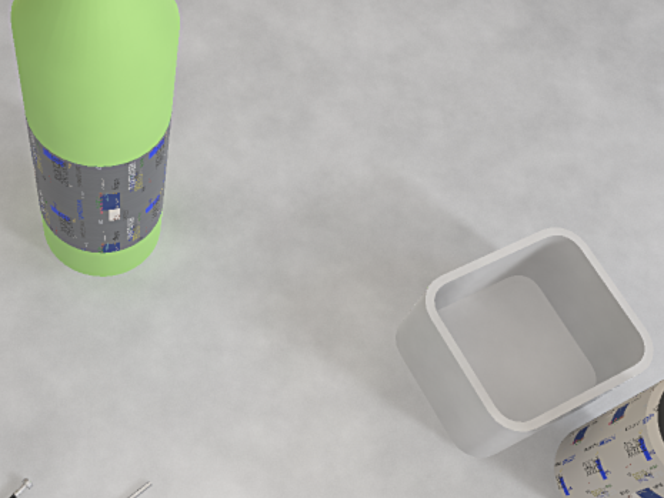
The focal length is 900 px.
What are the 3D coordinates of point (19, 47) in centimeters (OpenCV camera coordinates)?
(-16.0, -10.3, 45.4)

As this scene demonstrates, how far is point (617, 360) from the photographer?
2.213ft

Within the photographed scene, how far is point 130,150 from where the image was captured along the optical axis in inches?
20.30

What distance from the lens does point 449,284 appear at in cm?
64.0

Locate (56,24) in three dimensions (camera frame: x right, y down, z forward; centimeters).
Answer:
(-13.4, -11.0, 43.5)

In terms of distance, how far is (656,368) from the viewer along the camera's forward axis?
0.720 meters

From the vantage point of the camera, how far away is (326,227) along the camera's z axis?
0.714 meters

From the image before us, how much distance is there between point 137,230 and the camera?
612 mm

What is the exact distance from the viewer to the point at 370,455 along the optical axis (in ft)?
2.097

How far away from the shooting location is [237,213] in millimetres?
703

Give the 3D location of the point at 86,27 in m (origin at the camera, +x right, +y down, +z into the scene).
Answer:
(-0.119, -0.107, 0.434)

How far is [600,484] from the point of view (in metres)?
0.604
